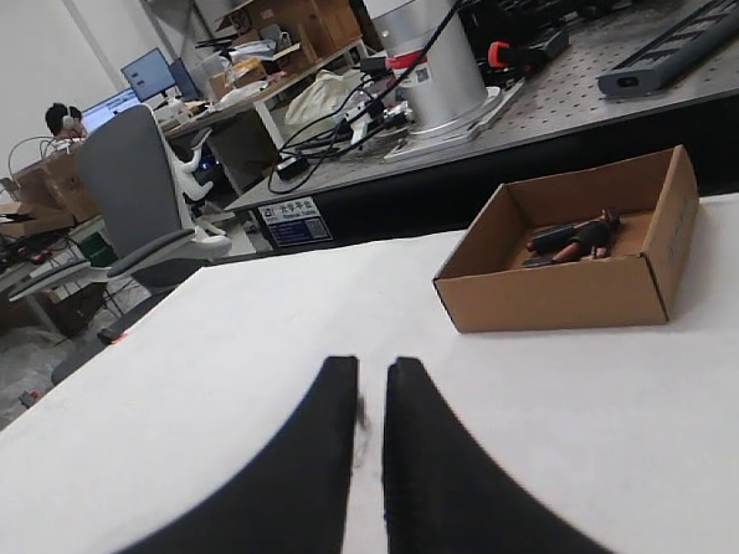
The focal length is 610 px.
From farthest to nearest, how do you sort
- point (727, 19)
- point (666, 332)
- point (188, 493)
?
point (727, 19) > point (188, 493) > point (666, 332)

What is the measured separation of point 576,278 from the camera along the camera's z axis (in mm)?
379

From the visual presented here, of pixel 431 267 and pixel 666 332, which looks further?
pixel 431 267

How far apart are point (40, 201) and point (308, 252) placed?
5.255ft

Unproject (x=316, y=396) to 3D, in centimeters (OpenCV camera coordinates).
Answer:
(-0.9, 2.1, 11.0)

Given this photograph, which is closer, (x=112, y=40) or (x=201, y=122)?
(x=201, y=122)

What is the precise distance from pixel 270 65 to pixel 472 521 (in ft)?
8.699

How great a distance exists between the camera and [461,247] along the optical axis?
1.507ft

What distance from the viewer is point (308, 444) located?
0.093 meters

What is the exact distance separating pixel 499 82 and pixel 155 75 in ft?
8.414

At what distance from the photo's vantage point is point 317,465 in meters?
0.088

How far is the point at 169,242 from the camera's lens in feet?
4.379

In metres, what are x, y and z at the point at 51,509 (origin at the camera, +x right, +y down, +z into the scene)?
(-0.262, 0.191, 0.524)

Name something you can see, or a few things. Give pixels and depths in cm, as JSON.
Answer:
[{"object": "box", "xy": [550, 298], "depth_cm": 39.8}]

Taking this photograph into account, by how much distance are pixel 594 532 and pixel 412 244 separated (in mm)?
403

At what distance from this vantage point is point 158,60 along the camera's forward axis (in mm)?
2861

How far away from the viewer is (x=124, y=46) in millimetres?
3129

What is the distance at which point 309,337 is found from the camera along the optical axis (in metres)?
0.575
